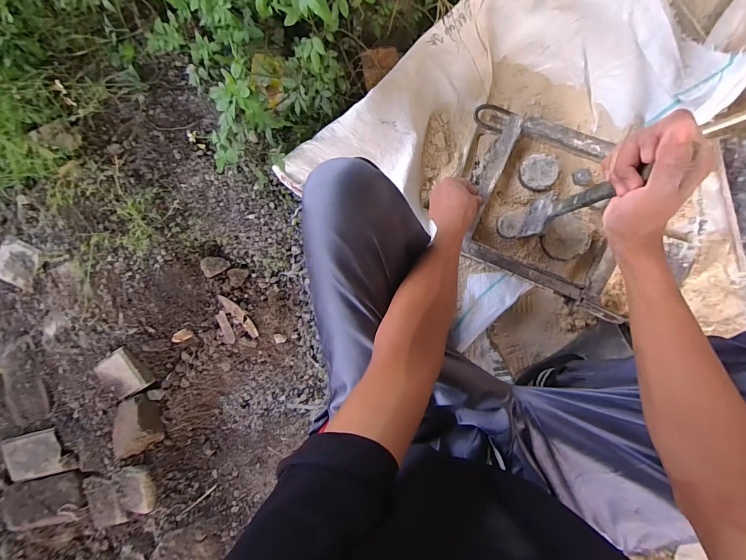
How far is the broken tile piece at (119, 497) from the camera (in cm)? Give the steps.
Edge pixels: (88, 504), (155, 486)
True span ~ 15.7 cm
Span in the image = sqrt((155 - 88)**2 + (504 - 486)**2) = 69 px
Focal length ~ 360 px
Depth = focal length * true span / span in the image = 360 * 15.7 / 69 = 81.9 cm
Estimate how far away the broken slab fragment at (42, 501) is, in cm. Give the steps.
Edge pixels: (0, 510), (82, 493)
True span ~ 19.4 cm
Span in the image = sqrt((82 - 0)**2 + (510 - 493)**2) = 84 px
Depth = focal length * true span / span in the image = 360 * 19.4 / 84 = 83.1 cm
